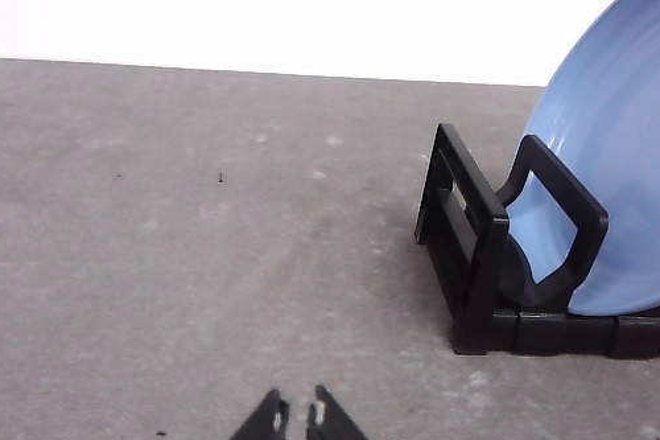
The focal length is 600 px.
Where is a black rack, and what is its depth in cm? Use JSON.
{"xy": [502, 311], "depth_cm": 30.7}
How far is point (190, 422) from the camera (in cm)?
26.0
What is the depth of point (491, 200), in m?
0.28
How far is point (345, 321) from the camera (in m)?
0.33
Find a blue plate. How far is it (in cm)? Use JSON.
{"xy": [619, 111], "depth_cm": 36.0}
